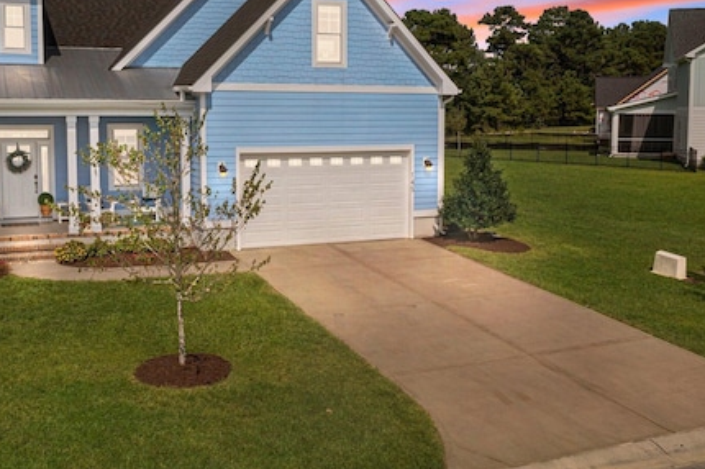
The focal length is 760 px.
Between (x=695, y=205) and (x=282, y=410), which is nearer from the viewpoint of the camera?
(x=282, y=410)

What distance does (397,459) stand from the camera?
783cm

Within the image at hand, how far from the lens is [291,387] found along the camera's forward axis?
9699 millimetres

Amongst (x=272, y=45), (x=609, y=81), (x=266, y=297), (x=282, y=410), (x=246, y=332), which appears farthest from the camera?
(x=609, y=81)

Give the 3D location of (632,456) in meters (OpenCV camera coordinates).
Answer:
(2.94, 2.33, 8.17)

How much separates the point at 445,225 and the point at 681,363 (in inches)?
401

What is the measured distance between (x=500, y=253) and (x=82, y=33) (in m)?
13.6

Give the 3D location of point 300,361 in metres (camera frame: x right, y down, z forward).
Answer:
(-0.72, 1.76, 10.71)

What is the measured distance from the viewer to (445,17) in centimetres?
7345

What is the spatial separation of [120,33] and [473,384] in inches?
666

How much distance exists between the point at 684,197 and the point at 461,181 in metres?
13.8

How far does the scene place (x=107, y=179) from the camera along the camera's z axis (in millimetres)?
19747

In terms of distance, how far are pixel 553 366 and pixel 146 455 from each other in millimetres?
5761

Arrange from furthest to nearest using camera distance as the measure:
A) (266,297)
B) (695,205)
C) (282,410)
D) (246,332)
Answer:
(695,205), (266,297), (246,332), (282,410)

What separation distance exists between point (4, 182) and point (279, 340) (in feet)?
37.8

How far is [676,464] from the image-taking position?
26.3ft

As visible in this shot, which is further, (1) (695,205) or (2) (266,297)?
(1) (695,205)

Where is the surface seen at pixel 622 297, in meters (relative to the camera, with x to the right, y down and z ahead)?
(5.13, 1.19, 14.59)

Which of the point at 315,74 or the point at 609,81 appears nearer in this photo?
the point at 315,74

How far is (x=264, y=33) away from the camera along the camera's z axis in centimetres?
1815

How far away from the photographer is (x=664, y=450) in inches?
327

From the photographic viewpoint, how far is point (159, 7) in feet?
76.1

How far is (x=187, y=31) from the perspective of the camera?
20.8 metres
